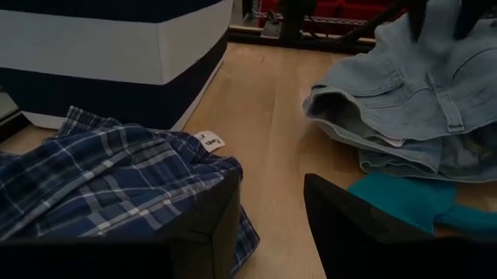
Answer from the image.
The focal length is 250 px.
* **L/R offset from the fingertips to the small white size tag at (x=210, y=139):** left: 6.4 cm
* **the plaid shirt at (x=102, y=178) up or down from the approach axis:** down
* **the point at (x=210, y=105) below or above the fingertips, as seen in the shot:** above
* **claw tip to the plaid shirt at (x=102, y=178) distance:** 12.6 cm
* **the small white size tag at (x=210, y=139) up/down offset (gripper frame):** down: 5.7 cm
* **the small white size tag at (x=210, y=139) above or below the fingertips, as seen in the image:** above
